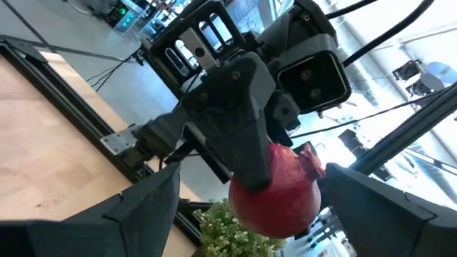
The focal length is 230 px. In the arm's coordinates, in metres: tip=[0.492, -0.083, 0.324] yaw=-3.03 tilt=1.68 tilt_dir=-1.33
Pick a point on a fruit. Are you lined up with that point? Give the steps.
Fruit: pixel (275, 193)
Where the gripper would land if lowered vertically: (251, 171)
Error right in the picture ≈ 0.015 m
Error up in the picture ≈ -0.005 m
Picture right, in the arm's axes = (cos(yaw), sin(yaw)) = (cos(-3.03), sin(-3.03)) = (-0.994, -0.111)
Picture up, in the arm's axes = (-sin(yaw), cos(yaw)) = (0.111, -0.994)
Move = error right × picture right + error up × picture up = 0.015 × (-0.994, -0.111) + (-0.005) × (0.111, -0.994) = (-0.015, 0.003) m
Target = tip + move = (0.492, -0.083) + (-0.015, 0.003) = (0.477, -0.080) m
Length of the move = √((-0.015)² + 0.003²) = 0.015 m
Lined up (within 0.02 m)? 0.015 < 0.02, so yes
